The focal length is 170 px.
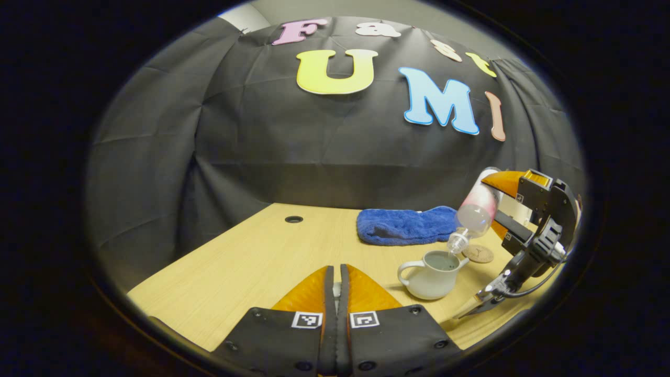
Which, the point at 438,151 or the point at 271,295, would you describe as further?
the point at 438,151

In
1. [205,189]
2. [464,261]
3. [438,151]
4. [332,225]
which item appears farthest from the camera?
[205,189]

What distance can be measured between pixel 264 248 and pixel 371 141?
513 mm

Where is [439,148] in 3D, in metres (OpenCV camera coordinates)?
(0.413, -0.196, 0.552)

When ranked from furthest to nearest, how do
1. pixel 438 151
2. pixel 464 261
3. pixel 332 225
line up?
pixel 438 151, pixel 332 225, pixel 464 261

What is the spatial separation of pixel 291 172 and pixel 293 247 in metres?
0.360

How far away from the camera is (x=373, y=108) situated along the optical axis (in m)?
0.540

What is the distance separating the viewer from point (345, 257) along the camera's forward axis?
314 millimetres

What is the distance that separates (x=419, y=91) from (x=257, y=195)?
0.836m

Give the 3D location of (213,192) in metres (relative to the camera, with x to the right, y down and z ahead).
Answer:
(-0.555, 0.002, 0.620)

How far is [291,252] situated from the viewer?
0.316 metres

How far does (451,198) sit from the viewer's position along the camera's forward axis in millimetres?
593

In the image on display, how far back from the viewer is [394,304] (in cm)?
7.3

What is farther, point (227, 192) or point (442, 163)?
point (227, 192)

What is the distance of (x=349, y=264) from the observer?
11.47 inches

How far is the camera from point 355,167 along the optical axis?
1.952 ft

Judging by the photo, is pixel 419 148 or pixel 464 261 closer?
pixel 464 261

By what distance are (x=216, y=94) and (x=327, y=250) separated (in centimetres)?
87.0

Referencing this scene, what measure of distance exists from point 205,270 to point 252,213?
48.3 cm

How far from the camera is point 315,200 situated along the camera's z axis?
649mm

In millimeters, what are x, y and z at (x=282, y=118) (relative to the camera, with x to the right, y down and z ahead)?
(-198, -319, 553)

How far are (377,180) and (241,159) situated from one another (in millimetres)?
550

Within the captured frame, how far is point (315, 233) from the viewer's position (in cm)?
42.3
